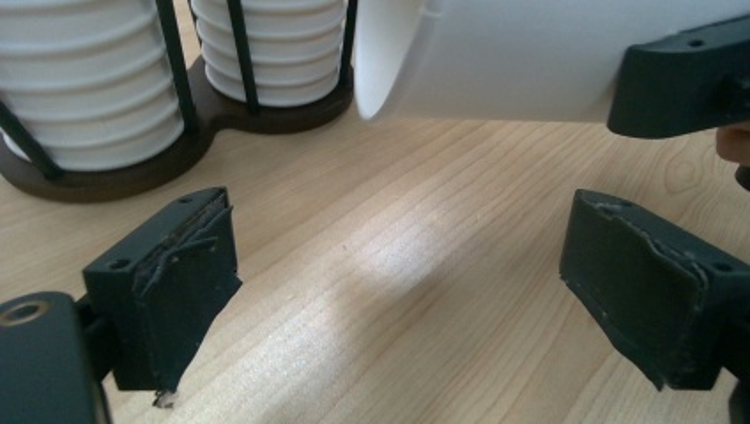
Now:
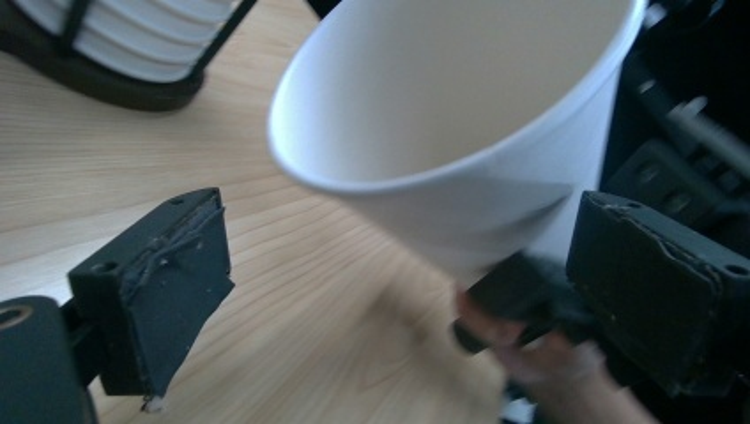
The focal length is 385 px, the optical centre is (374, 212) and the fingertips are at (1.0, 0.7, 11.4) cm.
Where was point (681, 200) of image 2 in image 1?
out of view
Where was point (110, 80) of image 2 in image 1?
[287, 115]
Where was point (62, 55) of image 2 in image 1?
[255, 113]
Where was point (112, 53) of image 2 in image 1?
[280, 95]
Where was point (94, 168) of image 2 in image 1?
[297, 186]
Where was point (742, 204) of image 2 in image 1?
out of view
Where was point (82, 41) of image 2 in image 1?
[259, 96]
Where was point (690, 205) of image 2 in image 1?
out of view
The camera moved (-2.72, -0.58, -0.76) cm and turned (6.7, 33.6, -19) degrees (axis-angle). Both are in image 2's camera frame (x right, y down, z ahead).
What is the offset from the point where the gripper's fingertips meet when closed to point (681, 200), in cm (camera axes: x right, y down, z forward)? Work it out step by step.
In image 1: out of view, so can't triangulate
Depth ≈ 16.5 cm
Right of the camera = (x - centre x) × depth / focal length = (681 - 374) × 16.5 / 385 = 13.2 cm
Down from the camera = (y - centre y) × depth / focal length = (200 - 212) × 16.5 / 385 = -0.5 cm
Offset = (right, down, depth) - fingertips = (13.2, -0.5, 16.5) - (1.0, 0.7, 11.4) = (12.2, -1.2, 5.1) cm
Between the fingers? no
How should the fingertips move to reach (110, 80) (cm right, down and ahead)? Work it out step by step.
In image 1: (287, 115)
Lens distortion: small
Corrected for the turn = (287, 115) rotated by (-6.7, -33.6, 19) degrees = (36, 61)
Shift in x = 36 - 110 = -74 px
Pixels from centre = 36 - 374 = -338 px
Depth = (focal length × move right - pixels from centre × move ahead) / shift = (385 × (-2.72) - (-338) × (-0.76)) / (-74) = (-1047.2 - 256.88) / (-74) = -1304.08 / (-74) = 17.6 cm
Right of the camera ≈ -12.2 cm
Down from the camera ≈ -6.1 cm
Offset = (right, down, depth) - fingertips = (-12.2, -6.1, 17.6) - (1.0, 0.7, 11.4) = (-13.2, -6.8, 6.2) cm
Between the fingers? no
